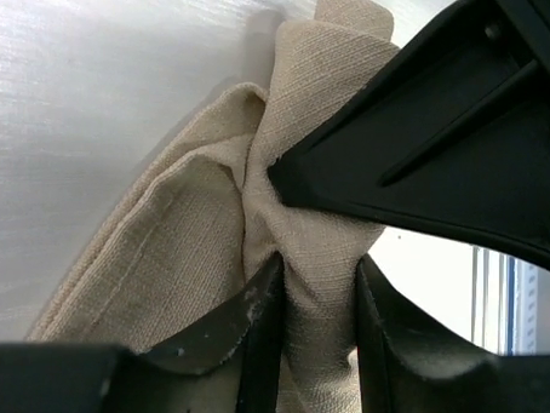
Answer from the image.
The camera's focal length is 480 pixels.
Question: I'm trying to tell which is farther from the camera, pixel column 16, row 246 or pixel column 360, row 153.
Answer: pixel column 360, row 153

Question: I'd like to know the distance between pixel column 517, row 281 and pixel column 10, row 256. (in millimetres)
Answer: 344

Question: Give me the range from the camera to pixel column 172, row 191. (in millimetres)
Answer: 131

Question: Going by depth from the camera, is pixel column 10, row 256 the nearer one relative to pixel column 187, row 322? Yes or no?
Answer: yes

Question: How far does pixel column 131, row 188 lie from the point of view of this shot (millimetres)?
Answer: 125

